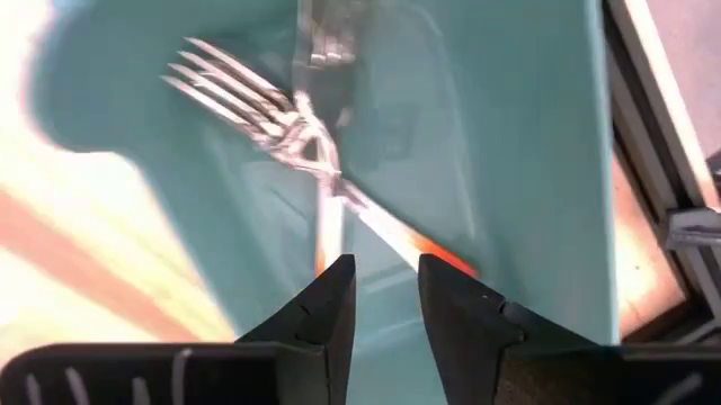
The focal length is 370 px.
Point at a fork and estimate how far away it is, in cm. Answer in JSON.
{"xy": [216, 80], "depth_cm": 16.1}
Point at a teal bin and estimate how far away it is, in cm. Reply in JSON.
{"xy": [474, 142], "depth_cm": 17.9}
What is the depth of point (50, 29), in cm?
14.9
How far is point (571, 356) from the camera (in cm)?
4.5
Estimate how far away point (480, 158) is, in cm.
18.0
